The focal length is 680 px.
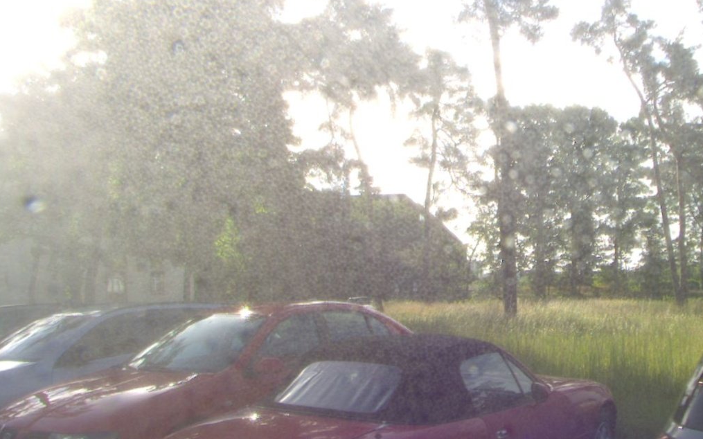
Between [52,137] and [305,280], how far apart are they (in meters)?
6.51

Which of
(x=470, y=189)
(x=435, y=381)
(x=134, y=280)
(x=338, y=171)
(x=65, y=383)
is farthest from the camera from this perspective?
(x=134, y=280)

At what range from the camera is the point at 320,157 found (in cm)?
1532

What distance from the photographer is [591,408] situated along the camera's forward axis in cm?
461

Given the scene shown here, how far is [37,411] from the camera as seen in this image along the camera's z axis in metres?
4.98

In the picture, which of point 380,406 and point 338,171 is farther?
point 338,171

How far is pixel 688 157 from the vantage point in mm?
51518

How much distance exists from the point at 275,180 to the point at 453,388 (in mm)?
15215

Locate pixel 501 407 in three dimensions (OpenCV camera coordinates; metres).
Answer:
(1.00, 1.20, 4.38)

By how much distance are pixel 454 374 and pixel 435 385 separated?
0.17 metres

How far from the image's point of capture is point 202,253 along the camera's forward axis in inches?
1148

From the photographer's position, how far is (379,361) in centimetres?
391

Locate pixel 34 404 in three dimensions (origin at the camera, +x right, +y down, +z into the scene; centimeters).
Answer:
(-227, 130, 518)

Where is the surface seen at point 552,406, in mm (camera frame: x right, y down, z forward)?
(1306, 1166, 4231)

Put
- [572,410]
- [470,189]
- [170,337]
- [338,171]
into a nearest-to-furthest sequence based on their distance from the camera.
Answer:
[572,410]
[170,337]
[338,171]
[470,189]

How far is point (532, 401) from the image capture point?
4.10 metres

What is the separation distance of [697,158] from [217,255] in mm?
38693

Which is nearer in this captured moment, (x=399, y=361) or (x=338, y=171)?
(x=399, y=361)

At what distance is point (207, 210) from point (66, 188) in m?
2.48

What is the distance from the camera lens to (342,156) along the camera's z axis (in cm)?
1604

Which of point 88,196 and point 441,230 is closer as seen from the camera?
point 88,196

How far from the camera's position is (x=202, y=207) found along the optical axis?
13.7 m

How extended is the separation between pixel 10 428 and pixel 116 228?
120 ft
